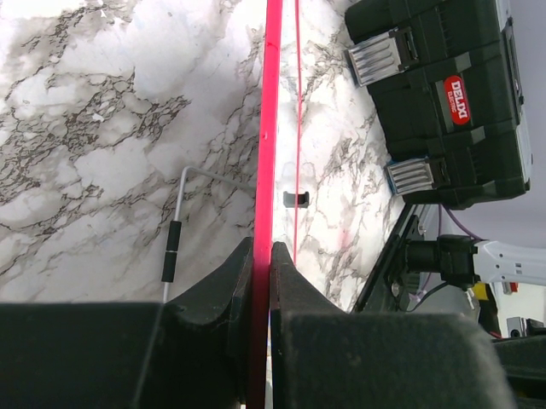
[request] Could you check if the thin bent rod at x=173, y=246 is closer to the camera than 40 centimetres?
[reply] Yes.
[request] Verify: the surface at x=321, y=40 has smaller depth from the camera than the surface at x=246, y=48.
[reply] No.
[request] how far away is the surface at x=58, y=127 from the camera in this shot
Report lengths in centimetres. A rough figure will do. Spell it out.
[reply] Twenty-four centimetres.
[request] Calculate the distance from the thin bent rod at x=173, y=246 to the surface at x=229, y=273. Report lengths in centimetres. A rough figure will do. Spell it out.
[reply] Twenty-one centimetres.
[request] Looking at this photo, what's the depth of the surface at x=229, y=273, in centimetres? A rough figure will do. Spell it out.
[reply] Eleven centimetres.
